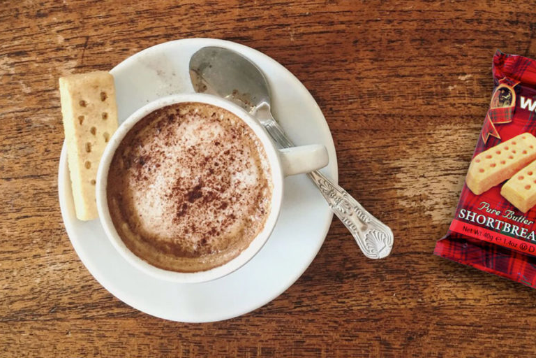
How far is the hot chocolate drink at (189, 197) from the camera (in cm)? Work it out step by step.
Edge pixels: (189, 102), (189, 272)
Real size across the line of sight ≈ 8.5 cm
Size in pixels = 272 - 102 = 170 px
Focal length ≈ 510 px
Depth = focal length · real size / size in pixels = 510 · 8.5 / 170 = 25.5 cm
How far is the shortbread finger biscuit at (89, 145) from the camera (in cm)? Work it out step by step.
Edge pixels: (79, 74), (94, 219)
Real size across the line of sight ≈ 7.9 cm
Size in pixels = √((94 - 79)² + (219 - 74)²) = 146 px
Depth = focal length · real size / size in pixels = 510 · 7.9 / 146 = 27.6 cm
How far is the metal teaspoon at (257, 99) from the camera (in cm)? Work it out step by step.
Edge pixels: (196, 51), (393, 242)
Real size across the line of sight ≈ 15.0 cm
Size in pixels = √((393 - 196)² + (242 - 51)²) = 274 px
Depth = focal length · real size / size in pixels = 510 · 15.0 / 274 = 27.9 cm
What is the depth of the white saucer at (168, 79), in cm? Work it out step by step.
Edge pixels: (198, 38), (198, 323)
Real size across the line of sight ≈ 15.8 cm
Size in pixels = 323 - 38 = 285 px
Depth = focal length · real size / size in pixels = 510 · 15.8 / 285 = 28.3 cm
